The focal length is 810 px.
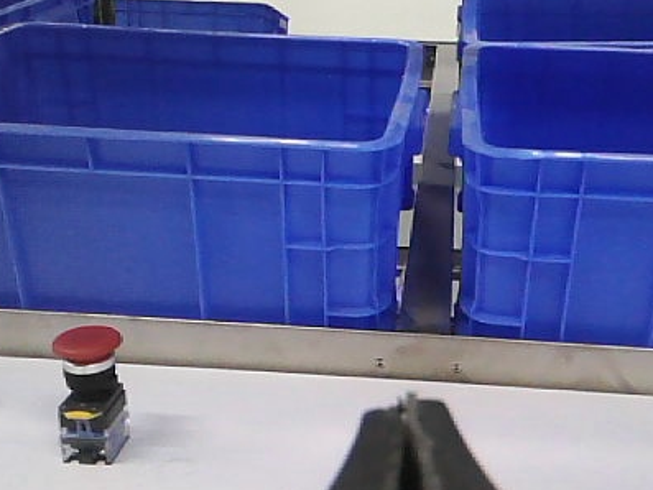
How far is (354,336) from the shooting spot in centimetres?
59.5

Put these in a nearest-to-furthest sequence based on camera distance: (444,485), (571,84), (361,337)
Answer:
(444,485) → (361,337) → (571,84)

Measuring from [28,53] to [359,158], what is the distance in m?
0.48

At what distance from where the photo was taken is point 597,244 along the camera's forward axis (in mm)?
540

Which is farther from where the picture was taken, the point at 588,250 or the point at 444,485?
the point at 588,250

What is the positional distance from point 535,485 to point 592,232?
0.17m

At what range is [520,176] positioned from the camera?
0.53m

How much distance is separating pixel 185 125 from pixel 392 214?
1.218 feet

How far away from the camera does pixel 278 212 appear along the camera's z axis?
1.875ft

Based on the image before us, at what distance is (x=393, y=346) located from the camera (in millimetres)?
593

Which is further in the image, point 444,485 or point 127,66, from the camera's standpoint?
point 127,66

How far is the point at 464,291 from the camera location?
598mm

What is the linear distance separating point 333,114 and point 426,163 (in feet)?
0.48

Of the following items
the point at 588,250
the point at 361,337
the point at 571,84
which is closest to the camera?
the point at 588,250

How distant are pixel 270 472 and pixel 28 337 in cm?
25.4

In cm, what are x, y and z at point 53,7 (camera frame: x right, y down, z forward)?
(-33.7, -29.5, 104.4)

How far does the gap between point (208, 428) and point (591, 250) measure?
0.28 metres

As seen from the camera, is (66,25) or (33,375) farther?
(66,25)

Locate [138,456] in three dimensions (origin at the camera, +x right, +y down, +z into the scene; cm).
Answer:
(-11.3, 12.9, 50.6)

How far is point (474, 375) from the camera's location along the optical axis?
58.9 cm

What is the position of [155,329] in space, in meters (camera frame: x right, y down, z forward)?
(-0.128, 0.064, 0.621)

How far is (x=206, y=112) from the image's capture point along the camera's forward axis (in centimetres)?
87.1

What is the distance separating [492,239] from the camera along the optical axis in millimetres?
554
